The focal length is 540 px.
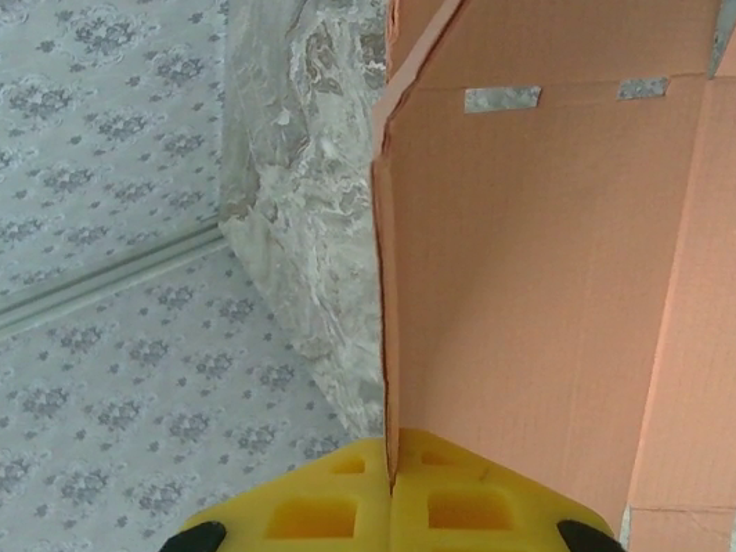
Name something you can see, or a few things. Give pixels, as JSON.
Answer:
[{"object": "paper box", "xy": [536, 276]}]

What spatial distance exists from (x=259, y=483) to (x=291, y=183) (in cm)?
39.8

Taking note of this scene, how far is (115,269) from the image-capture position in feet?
2.474

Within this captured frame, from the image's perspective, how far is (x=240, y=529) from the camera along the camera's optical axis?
64mm

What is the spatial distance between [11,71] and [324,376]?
44.7cm

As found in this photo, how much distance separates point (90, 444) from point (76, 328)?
0.155m

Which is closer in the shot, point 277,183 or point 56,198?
point 277,183

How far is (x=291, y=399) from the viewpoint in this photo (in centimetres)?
75.2

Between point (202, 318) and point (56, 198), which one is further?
point (202, 318)

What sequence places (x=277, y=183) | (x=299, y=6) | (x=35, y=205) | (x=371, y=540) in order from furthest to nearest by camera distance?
(x=35, y=205) → (x=277, y=183) → (x=299, y=6) → (x=371, y=540)

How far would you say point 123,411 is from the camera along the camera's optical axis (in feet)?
2.278

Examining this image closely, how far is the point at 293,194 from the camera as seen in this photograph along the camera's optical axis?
20.61 inches

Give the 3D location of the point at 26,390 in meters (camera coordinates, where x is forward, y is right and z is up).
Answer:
(0.677, -0.420, -0.141)

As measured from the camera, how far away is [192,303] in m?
0.780

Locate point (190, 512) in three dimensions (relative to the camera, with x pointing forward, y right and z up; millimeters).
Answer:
(661, -214, -285)

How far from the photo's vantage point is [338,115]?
401 mm

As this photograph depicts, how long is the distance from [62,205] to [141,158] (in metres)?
0.102

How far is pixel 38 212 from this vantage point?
0.600m
